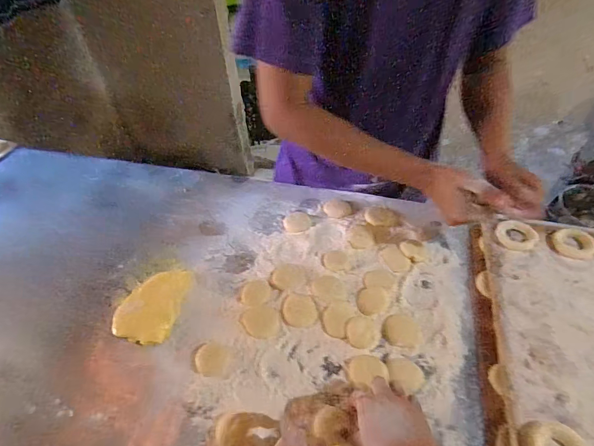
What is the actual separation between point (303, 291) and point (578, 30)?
5.100 feet

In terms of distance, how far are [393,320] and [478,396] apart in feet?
0.491

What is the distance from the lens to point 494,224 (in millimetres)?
664

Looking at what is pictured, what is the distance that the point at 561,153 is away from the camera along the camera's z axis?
59.78 inches

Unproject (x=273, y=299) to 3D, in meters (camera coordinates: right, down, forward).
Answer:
(-0.040, 0.131, 0.606)

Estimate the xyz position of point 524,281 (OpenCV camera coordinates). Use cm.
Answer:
(37.2, 9.6, 58.3)

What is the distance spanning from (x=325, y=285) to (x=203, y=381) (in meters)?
0.241

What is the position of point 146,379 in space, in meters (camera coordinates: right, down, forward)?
(-0.225, 0.233, 0.531)

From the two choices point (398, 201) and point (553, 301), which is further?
point (398, 201)

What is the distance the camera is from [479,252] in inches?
25.30

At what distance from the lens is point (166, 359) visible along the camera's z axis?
0.545 metres

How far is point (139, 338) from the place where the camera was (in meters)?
0.562

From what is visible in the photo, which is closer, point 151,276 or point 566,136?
point 151,276

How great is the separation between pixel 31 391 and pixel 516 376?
69.5 cm

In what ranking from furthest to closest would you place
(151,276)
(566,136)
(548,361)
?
(566,136)
(151,276)
(548,361)

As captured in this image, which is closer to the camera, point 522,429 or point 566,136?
point 522,429

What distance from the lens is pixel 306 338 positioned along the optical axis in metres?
0.563

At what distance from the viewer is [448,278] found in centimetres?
63.1

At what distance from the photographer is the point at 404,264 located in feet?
2.113

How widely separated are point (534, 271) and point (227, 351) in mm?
520

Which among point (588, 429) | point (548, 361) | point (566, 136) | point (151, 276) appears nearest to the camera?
point (588, 429)

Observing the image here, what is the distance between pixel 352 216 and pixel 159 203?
0.408 meters

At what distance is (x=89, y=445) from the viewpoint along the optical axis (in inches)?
18.77
